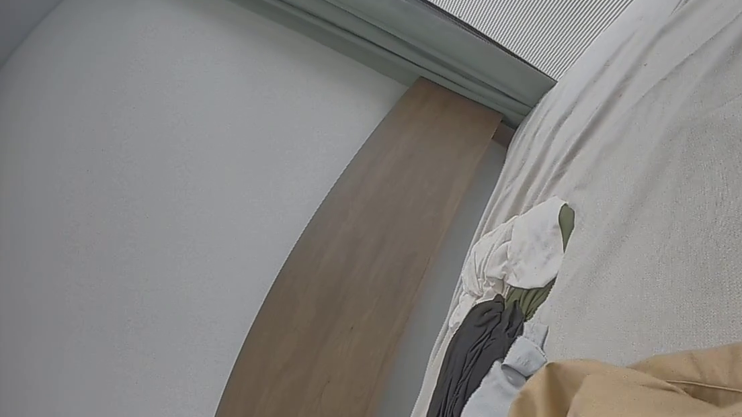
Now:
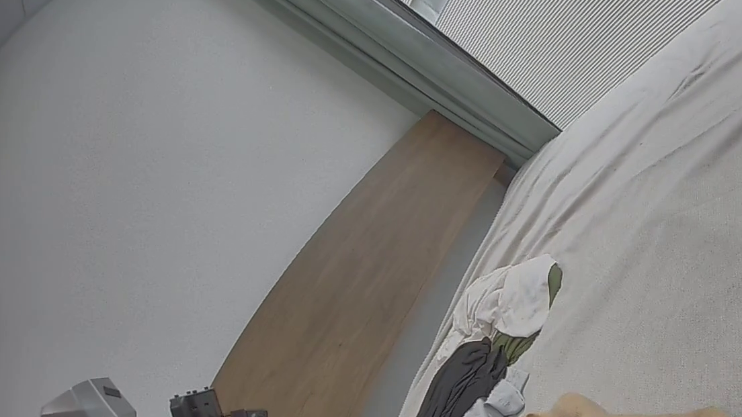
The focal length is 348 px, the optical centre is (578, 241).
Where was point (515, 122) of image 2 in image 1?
[509, 78]
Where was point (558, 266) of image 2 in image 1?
[569, 206]
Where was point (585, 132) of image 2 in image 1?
[582, 72]
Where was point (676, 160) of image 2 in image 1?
[689, 67]
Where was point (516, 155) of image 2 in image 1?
[513, 113]
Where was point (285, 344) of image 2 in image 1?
[296, 334]
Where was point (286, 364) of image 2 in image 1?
[299, 354]
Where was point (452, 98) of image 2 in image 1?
[440, 61]
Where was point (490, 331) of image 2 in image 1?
[502, 287]
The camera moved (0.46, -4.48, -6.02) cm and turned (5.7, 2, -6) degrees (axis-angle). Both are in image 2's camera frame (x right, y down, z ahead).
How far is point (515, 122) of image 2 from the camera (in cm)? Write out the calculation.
Match in image 1: (509, 78)
Lens distortion: too large to triangulate
Estimated depth ≈ 134.5 cm
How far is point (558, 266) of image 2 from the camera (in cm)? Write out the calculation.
Match in image 1: (569, 206)
Lens distortion: small
Without the rotation = (569, 206) rotated by (-5.7, -2, 6) degrees = (559, 239)
Shift in y = 239 − 266 = -27 px
Pixels from centre = 239 − 241 = -2 px
Depth = (focal length × move down − pixels from centre × move ahead) ÷ shift = (348 × (-4.48) − (-2) × (-6.02)) ÷ (-27) = (-1559.04 − 12.04) ÷ (-27) = -1571.08 ÷ (-27) = 58.2 cm
